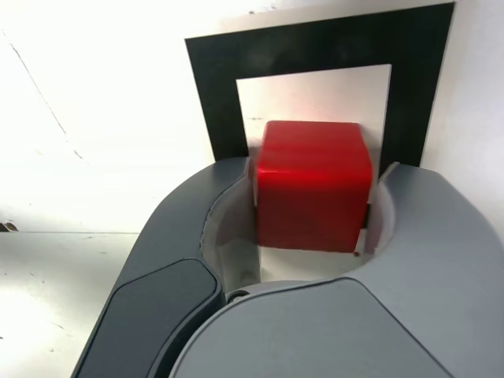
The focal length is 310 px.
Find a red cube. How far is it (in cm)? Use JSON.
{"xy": [313, 164], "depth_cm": 11.0}
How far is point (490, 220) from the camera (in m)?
0.155
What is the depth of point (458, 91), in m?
0.120
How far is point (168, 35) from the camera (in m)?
0.123
